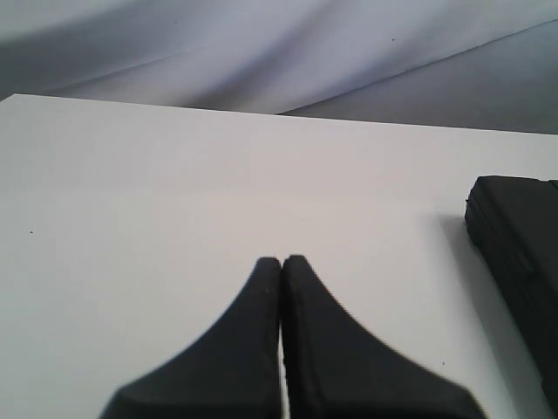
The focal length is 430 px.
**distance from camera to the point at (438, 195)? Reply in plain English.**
The point at (438, 195) lies at roughly 51.4 cm from the camera.

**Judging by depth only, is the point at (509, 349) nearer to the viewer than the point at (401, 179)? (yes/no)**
yes

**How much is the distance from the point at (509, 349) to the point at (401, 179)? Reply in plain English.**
In the real scene, the point at (509, 349) and the point at (401, 179) are separated by 25.0 cm, point to point.

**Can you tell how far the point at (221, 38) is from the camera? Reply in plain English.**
The depth at the point at (221, 38) is 88.5 cm.

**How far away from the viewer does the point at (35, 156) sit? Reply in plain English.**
Relative to the camera, the point at (35, 156) sits at a depth of 55.8 cm.

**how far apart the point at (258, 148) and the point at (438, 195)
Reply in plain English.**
The direct distance between the point at (258, 148) and the point at (438, 195) works out to 24.3 cm.

